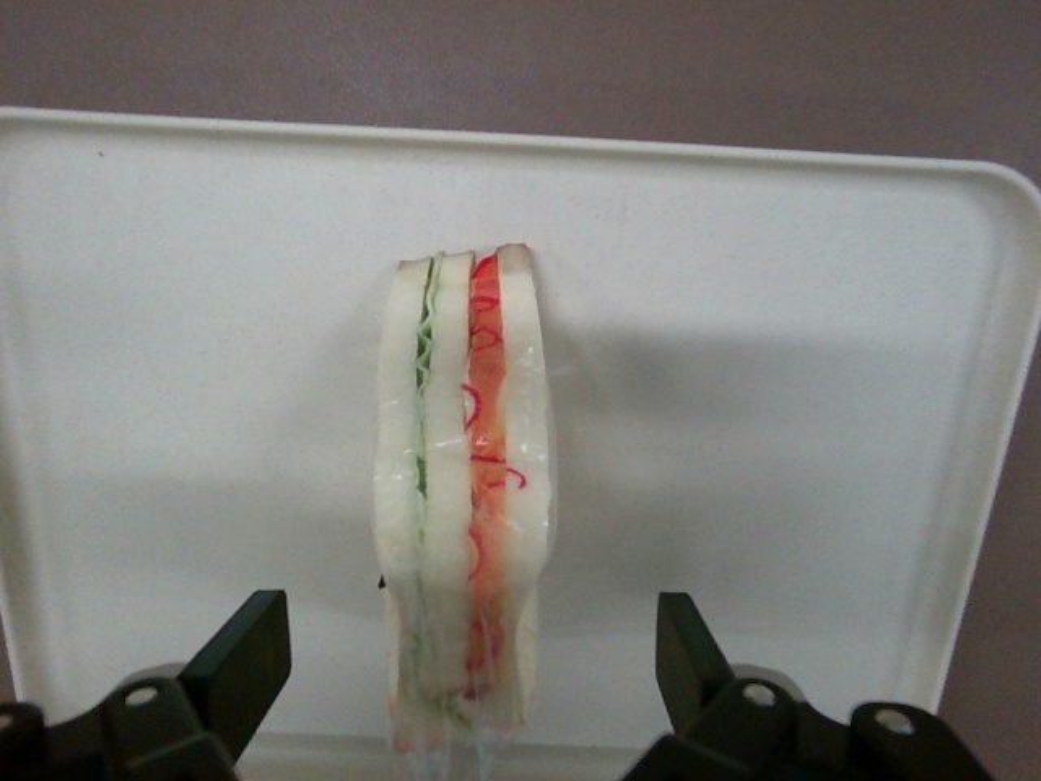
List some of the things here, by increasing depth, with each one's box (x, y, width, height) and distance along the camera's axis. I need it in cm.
1. wrapped sandwich: [374, 244, 177, 517]; 15.5 cm
2. white tray: [0, 111, 1041, 667]; 23.3 cm

